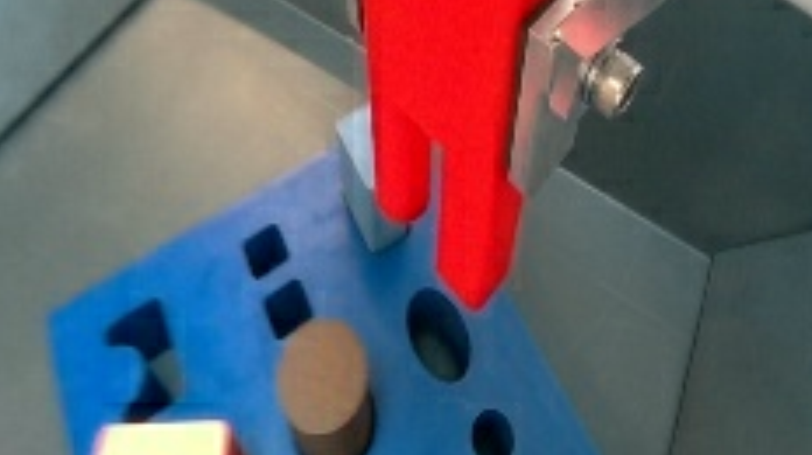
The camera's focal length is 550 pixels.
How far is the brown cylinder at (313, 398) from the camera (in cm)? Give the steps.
True size ≈ 3.8 cm
Edge pixels: (283, 403), (369, 391)
Size in pixels = √((369 - 283)² + (403 - 391)²) = 87 px
Distance from the camera = focal length × true size / size in pixels = 550 × 3.8 / 87 = 24.0 cm
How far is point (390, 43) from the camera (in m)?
0.141
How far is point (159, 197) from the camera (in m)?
0.395
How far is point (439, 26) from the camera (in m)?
0.125
